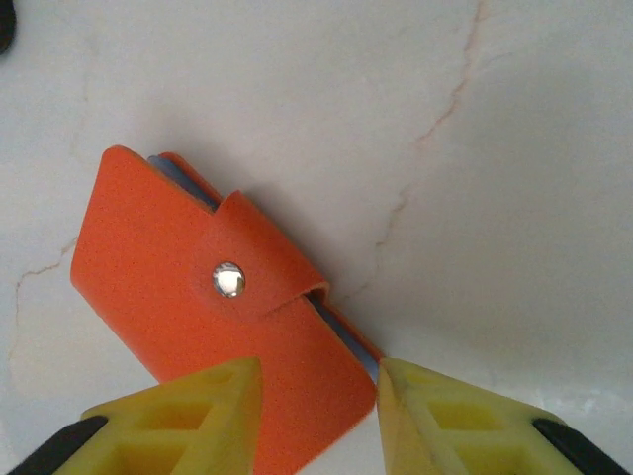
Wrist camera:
The picture puts the spot at (393,250) at a depth of 10.1 centimetres.
The spot at (26,398) and the spot at (363,301) differ in depth, and the closer of them is the spot at (363,301).
From the spot at (393,250) to the spot at (363,301) it is 1.8 centimetres.
In the real scene, the spot at (26,398) and the spot at (385,163) are separated by 23.3 centimetres, point to point.
Measured from the camera, the closer of the spot at (540,216) and the spot at (127,166) is the spot at (540,216).
The spot at (385,163) appears at a camera distance of 9.7 centimetres.
The vector from the spot at (540,216) to the spot at (127,166) has a length of 10.6 centimetres.
